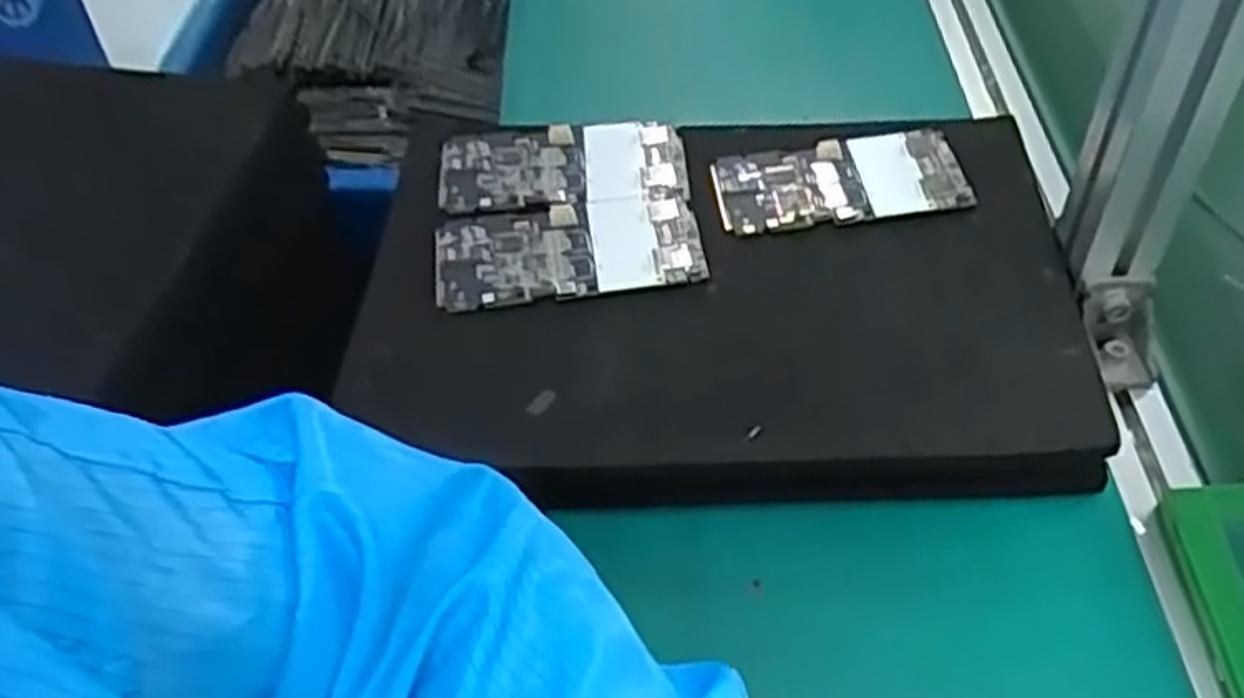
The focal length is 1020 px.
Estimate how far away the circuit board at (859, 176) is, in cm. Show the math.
Opposite edges: (715, 197), (959, 165)
Physical size ≈ 13.1 cm
Apparent size = √((959 - 715)² + (197 - 165)²) = 246 px
Depth = focal length · physical size / apparent size = 1020 · 13.1 / 246 = 54.3 cm
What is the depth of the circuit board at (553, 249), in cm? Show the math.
Opposite edges: (434, 268), (699, 235)
Physical size ≈ 13.3 cm
Apparent size = √((699 - 434)² + (268 - 235)²) = 267 px
Depth = focal length · physical size / apparent size = 1020 · 13.3 / 267 = 50.8 cm
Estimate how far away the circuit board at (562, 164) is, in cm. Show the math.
Opposite edges: (438, 176), (685, 157)
Physical size ≈ 13.1 cm
Apparent size = √((685 - 438)² + (176 - 157)²) = 248 px
Depth = focal length · physical size / apparent size = 1020 · 13.1 / 248 = 53.9 cm
